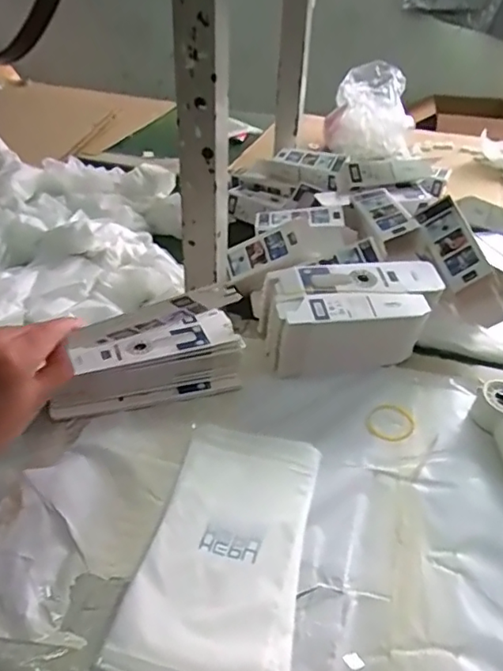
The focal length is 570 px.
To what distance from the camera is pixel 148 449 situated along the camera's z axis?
21.20 inches

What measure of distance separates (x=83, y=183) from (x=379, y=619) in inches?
27.74

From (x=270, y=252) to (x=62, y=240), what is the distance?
260 mm

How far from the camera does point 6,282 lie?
0.615 metres

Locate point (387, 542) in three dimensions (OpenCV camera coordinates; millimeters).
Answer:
(113, 172, 471)

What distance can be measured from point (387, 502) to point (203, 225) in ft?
1.116

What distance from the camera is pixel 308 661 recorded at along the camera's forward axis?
0.398 m

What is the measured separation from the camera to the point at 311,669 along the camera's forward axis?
0.394 metres

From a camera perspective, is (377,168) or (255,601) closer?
(255,601)

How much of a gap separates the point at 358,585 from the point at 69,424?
1.011 ft

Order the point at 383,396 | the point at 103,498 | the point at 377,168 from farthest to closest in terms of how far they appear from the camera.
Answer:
the point at 377,168 > the point at 383,396 > the point at 103,498

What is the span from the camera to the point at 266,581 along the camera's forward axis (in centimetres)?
43.8

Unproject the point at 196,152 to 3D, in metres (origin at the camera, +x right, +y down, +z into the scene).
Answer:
(-0.054, -0.181, 0.558)

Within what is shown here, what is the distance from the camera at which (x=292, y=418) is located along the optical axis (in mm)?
574

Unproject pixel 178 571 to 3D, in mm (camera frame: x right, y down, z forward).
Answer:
(-57, 184, 445)

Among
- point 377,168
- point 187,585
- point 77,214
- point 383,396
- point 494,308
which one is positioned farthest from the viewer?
point 377,168

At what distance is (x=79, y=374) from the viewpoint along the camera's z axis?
21.93 inches

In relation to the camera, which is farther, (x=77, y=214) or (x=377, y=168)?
(x=377, y=168)

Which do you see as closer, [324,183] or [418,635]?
[418,635]

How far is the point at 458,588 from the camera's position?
44.5cm

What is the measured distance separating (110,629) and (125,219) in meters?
0.572

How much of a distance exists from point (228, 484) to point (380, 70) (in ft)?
3.473

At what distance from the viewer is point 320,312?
1.919 feet
